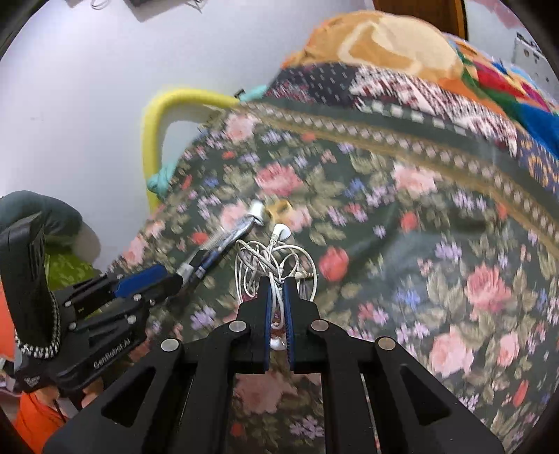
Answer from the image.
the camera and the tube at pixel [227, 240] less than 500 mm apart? Yes.
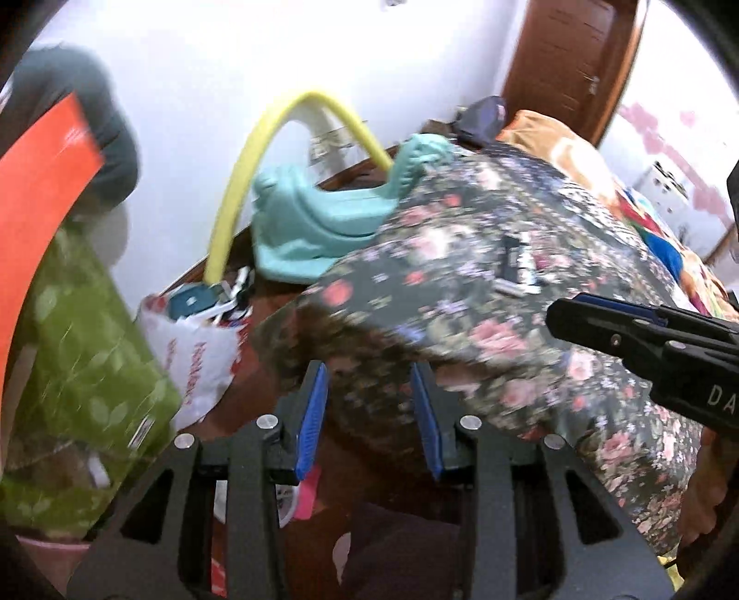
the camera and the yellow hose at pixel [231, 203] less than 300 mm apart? No.
